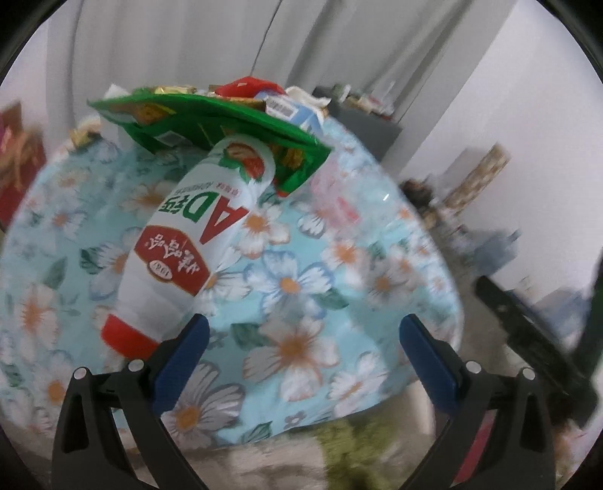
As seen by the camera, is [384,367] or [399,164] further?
[399,164]

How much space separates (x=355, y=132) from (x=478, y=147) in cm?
120.9

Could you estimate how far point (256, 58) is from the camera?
83.9 cm

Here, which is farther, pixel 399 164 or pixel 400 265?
pixel 399 164

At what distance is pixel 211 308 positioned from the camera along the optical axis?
0.487 feet

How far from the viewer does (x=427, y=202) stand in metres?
1.398

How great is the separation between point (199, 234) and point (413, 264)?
0.235 m

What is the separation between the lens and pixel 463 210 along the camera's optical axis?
1544 mm

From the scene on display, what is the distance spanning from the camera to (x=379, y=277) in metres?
0.221

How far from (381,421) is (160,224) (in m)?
0.269

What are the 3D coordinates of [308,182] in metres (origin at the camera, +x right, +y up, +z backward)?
(0.008, 0.087, -0.274)

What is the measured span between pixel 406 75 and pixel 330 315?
1.838 m

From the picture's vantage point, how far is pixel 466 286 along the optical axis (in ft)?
4.042

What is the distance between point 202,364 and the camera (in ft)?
0.407

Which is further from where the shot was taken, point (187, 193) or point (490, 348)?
point (490, 348)

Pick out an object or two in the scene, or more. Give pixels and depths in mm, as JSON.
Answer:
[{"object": "white milk-drink bottle", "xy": [196, 234], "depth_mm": 128}, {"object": "green snack bag", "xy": [211, 120], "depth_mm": 183}, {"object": "floral tablecloth", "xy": [301, 286], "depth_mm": 184}, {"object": "red cap", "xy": [127, 339], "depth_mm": 102}]

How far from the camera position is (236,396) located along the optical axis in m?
0.119

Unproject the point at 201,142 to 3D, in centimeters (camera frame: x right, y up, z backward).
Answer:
(-11.8, 13.1, -23.5)
